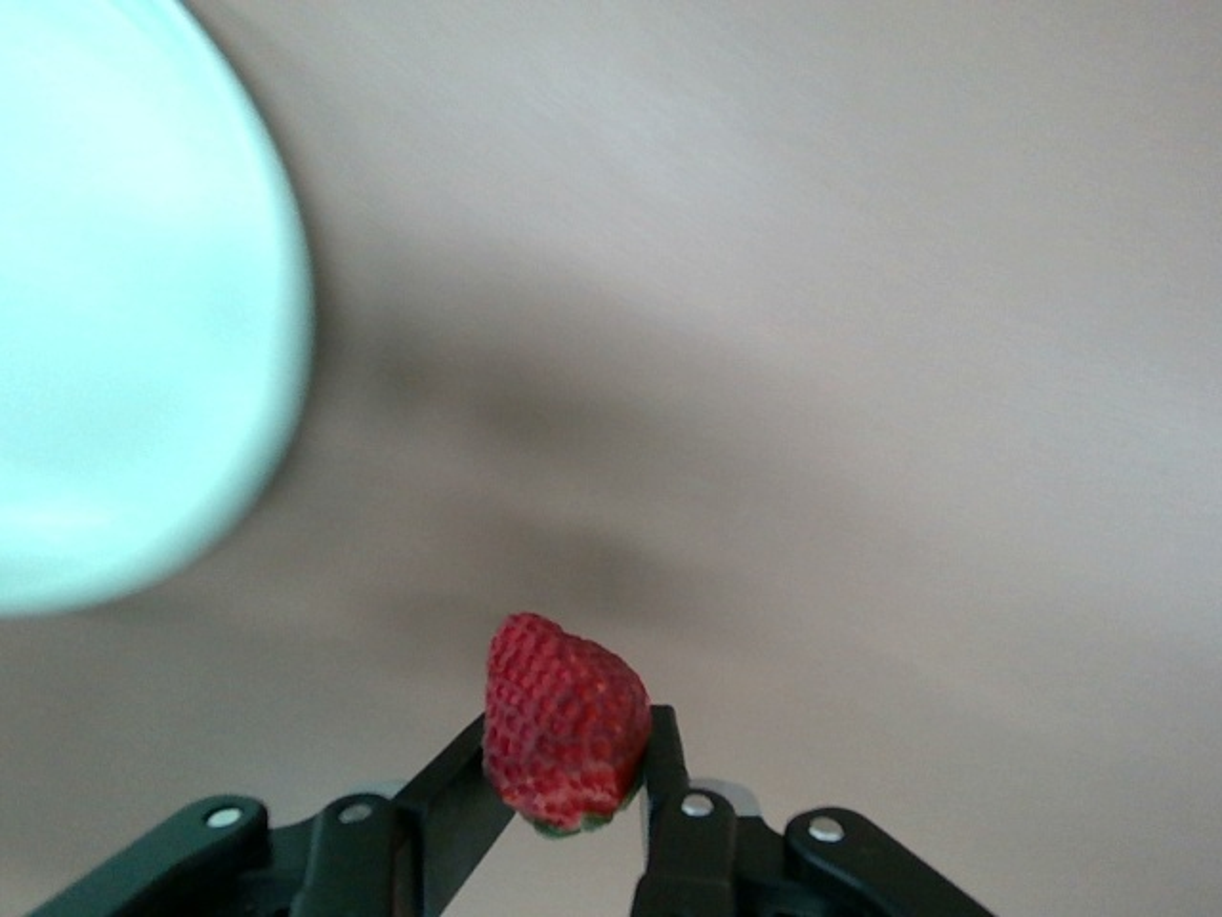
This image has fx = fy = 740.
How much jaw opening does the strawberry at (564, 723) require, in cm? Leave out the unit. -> 3.1
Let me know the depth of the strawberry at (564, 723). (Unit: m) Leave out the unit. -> 0.128
